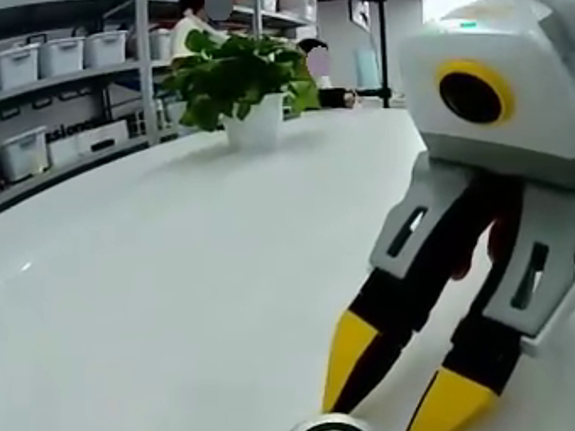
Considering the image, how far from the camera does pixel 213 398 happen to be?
6.47 inches

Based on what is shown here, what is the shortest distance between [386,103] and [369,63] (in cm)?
27.4

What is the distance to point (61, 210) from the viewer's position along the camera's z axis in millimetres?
618

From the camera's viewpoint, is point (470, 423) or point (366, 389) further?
point (366, 389)

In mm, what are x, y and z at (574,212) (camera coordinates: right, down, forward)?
(104, -6, 101)

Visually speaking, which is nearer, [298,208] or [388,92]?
[298,208]

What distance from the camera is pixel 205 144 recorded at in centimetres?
105.6

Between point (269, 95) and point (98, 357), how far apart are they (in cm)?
68.6

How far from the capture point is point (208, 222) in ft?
1.334

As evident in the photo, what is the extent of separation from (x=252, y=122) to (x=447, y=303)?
0.663m

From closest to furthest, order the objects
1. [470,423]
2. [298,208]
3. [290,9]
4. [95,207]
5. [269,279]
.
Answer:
[470,423] < [269,279] < [298,208] < [95,207] < [290,9]

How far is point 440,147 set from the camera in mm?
142

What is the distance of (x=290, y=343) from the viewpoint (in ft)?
0.649

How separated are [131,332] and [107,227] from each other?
0.273 meters

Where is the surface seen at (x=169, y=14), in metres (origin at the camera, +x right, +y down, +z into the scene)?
(-1.081, -1.781, 2.664)

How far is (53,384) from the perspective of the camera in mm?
179

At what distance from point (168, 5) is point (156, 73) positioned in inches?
22.83

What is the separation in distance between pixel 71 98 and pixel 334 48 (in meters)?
4.002

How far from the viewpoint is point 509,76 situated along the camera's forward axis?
0.089 metres

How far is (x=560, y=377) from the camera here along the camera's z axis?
0.442ft

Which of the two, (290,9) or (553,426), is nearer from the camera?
(553,426)

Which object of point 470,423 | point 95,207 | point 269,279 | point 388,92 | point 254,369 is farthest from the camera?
point 388,92

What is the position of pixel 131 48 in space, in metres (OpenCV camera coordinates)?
(-1.203, -1.284, 2.301)
